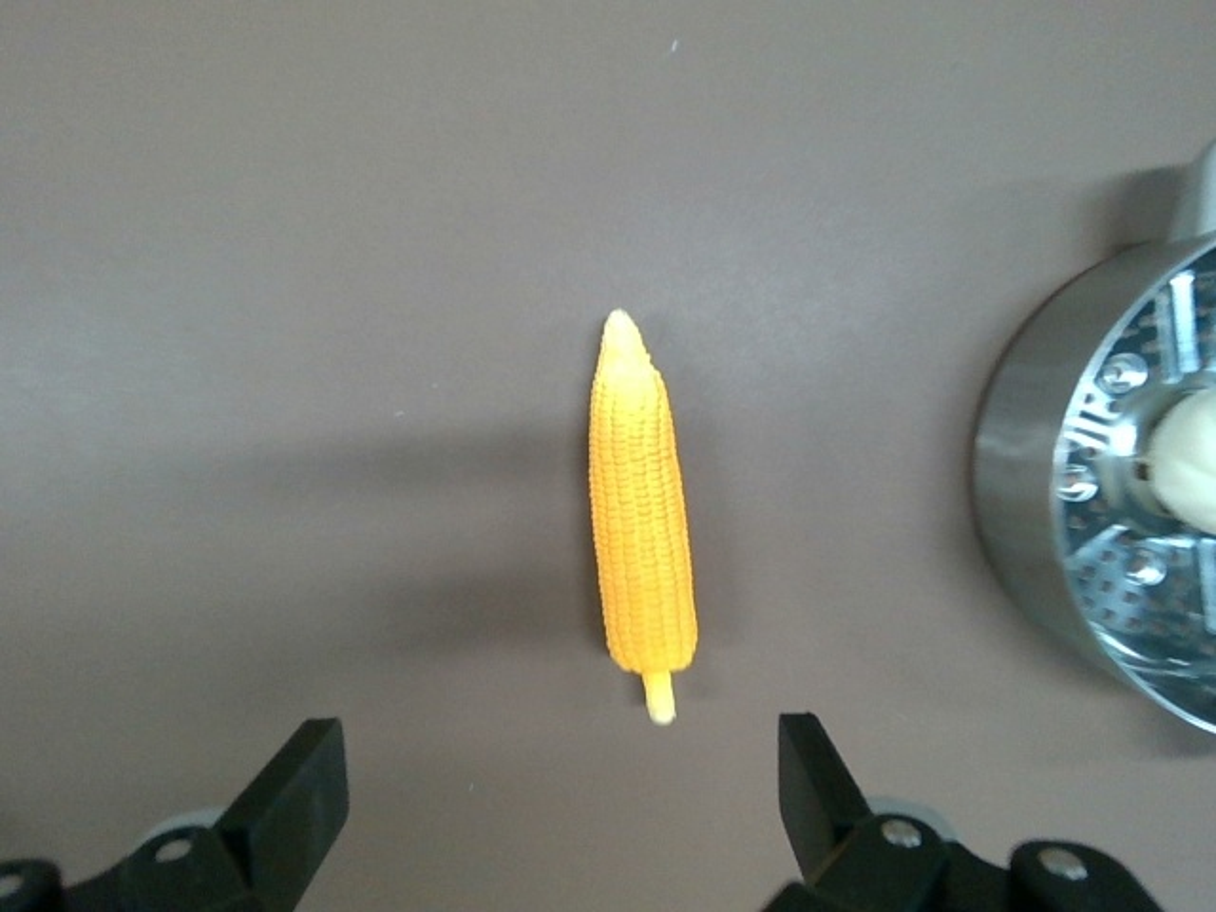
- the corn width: 4cm
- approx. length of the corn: 21cm
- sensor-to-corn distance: 36cm
